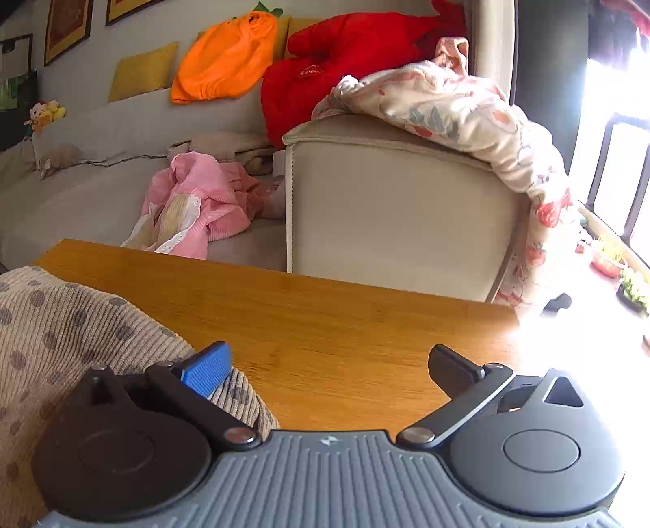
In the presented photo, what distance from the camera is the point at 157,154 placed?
93.5 cm

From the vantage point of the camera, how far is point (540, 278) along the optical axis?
24.3cm

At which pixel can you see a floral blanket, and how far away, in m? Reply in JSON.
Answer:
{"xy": [466, 113], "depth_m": 0.188}

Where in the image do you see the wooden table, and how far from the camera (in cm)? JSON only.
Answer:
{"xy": [345, 325], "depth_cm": 23.4}

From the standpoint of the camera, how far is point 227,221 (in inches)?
16.58

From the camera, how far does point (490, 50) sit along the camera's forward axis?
41.3cm

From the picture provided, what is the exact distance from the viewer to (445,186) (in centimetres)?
25.0

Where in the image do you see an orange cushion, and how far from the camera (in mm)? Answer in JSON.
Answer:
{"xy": [228, 56], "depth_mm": 776}

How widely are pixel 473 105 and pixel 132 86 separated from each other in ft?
4.809

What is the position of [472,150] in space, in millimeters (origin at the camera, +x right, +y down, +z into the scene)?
(115, -101, 209)

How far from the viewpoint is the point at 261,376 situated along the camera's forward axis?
18.9cm

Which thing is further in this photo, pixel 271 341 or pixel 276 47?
pixel 276 47

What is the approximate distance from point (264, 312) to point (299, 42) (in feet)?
2.727

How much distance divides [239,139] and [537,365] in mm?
814

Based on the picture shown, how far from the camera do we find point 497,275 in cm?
28.8

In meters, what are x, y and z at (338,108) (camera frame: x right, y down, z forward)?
(0.013, -0.250, 0.402)

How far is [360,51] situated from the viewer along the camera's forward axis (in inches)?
21.51

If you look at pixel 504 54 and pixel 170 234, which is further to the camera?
pixel 504 54

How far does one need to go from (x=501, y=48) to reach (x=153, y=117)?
1133mm

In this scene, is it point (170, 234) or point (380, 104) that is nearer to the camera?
point (380, 104)
